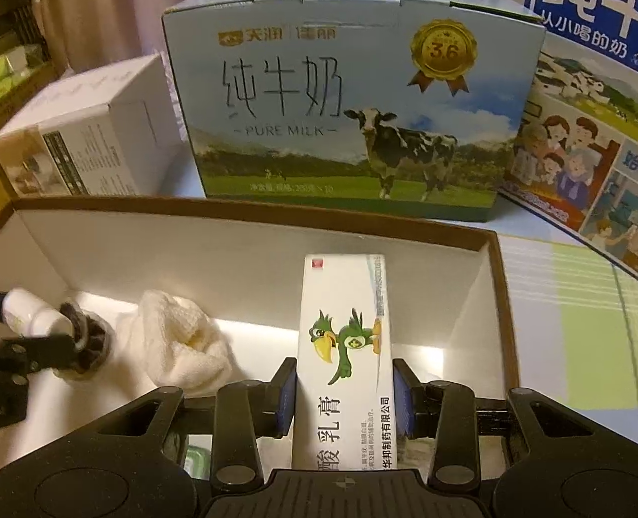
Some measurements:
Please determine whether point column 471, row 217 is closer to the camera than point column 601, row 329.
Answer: no
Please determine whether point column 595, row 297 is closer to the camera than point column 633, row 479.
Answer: no
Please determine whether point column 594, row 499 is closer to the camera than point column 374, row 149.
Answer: yes
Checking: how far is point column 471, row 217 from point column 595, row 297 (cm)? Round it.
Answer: 14
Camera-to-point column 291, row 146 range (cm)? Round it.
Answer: 30
